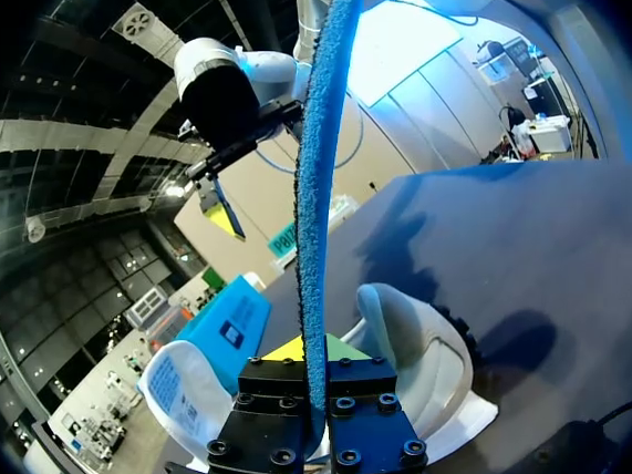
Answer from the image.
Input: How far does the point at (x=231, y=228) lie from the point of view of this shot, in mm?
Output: The depth is 183 millimeters.
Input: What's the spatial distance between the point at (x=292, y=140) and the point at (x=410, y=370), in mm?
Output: Straight line: 2228 millimeters.
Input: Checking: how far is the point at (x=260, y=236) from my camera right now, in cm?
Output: It's roughly 235.9 centimeters from the lens.
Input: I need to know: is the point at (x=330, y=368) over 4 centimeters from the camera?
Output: yes
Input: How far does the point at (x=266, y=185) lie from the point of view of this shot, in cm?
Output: Around 222.6 centimeters.
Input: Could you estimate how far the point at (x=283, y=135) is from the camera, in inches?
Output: Maybe 81.7 inches.
